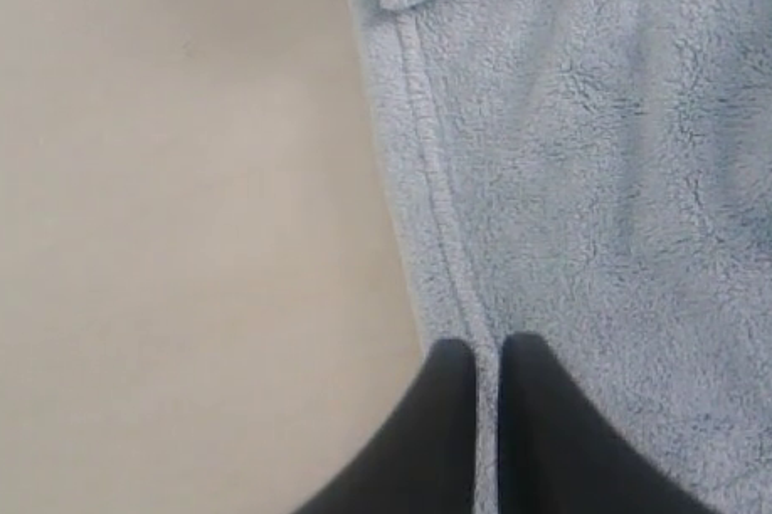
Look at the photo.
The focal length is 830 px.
(1) What's the fingertip-to-target distance if the target is the towel near (700, 93)?
Solution: I estimate 155 mm.
